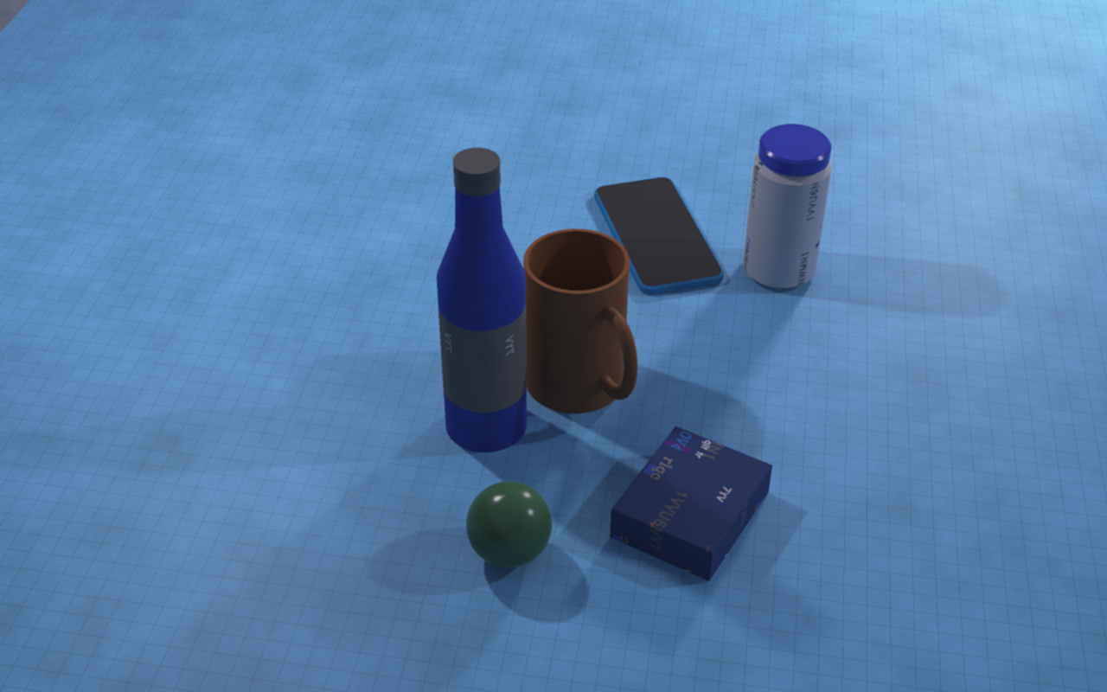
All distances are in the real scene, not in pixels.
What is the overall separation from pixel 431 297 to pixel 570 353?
18.5 cm

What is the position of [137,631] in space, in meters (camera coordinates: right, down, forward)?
(-0.265, 0.182, 0.935)

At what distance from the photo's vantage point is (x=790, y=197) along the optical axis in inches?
44.62

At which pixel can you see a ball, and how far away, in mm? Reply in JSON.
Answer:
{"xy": [508, 524], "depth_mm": 938}

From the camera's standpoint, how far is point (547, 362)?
1063 millimetres

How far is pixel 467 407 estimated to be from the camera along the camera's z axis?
1.030 metres

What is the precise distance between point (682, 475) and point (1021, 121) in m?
0.609

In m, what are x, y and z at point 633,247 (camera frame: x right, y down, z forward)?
(0.067, -0.082, 1.227)

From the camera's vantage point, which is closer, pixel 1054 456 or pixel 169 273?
pixel 1054 456

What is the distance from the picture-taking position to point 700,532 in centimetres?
96.1

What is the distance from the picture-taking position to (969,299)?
3.904 feet

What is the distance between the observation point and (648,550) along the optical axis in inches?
38.63

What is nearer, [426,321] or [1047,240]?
[426,321]

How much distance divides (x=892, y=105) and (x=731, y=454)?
541 millimetres

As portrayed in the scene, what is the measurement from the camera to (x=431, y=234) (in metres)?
1.254

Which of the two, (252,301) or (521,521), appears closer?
(521,521)

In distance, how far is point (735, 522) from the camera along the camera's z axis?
3.192 ft

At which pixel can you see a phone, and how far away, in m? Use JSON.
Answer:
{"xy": [658, 235], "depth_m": 1.240}

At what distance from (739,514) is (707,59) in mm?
643
